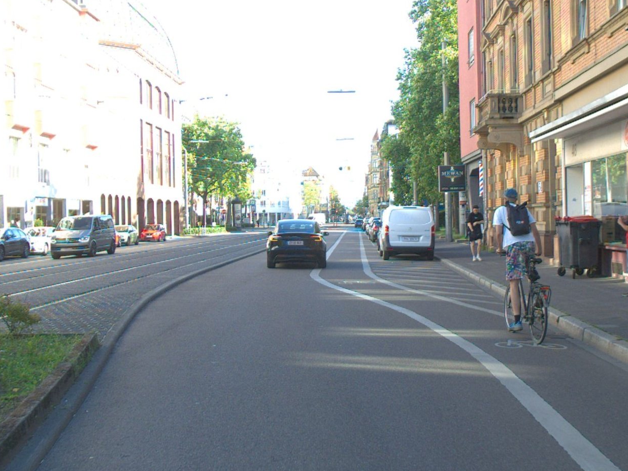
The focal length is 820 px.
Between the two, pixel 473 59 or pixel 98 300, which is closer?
pixel 98 300

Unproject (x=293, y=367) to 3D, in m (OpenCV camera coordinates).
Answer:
(-0.21, 1.33, 8.71)

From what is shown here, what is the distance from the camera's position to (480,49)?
34478mm

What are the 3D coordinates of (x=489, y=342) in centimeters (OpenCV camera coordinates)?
(229, 134, 1072)

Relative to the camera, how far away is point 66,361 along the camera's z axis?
7.69m

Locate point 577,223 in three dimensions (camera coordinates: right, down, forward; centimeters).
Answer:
(594, -27, 1829)

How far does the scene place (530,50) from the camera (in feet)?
86.8

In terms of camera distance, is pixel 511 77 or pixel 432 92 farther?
pixel 432 92

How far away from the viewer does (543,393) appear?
7.48 m

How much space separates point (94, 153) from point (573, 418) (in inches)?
2253

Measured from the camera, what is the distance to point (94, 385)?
24.9ft

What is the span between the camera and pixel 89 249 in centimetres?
3843

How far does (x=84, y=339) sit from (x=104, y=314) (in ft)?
11.5

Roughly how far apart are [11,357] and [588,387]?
5568 mm

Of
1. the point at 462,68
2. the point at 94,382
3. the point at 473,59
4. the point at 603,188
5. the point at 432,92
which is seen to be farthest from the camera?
the point at 432,92

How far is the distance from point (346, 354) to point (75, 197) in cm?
4999

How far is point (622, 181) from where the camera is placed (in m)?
19.1

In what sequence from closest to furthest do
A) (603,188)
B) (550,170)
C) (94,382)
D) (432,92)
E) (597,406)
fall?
(597,406) → (94,382) → (603,188) → (550,170) → (432,92)

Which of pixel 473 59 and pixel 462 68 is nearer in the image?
pixel 473 59

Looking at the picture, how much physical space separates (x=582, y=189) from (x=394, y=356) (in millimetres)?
13847

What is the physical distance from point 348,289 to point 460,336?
24.2ft

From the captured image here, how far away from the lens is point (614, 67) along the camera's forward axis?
16.8m

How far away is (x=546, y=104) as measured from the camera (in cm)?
2287
